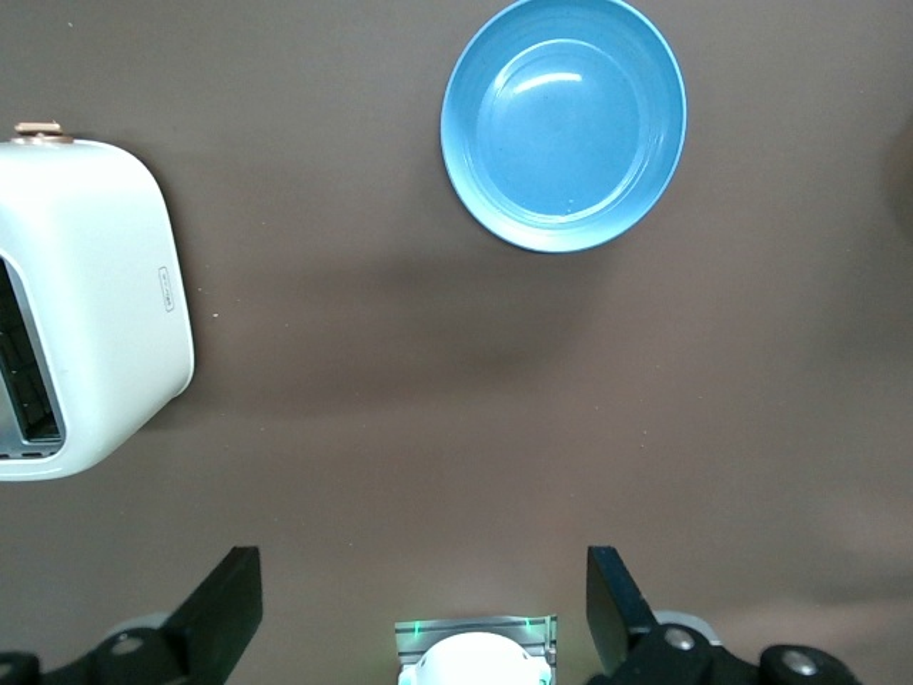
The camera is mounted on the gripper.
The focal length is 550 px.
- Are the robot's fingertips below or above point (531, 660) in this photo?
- In the photo, the robot's fingertips are above point (531, 660).
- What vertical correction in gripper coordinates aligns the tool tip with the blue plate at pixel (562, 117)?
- It's 228 millimeters up.
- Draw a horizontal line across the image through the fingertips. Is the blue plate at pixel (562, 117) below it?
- No.
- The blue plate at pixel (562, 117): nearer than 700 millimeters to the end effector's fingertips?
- Yes
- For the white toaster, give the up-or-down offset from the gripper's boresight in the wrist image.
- 46 millimeters up in the tool frame.
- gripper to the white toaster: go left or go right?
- The answer is left.
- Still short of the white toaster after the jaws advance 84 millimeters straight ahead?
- Yes
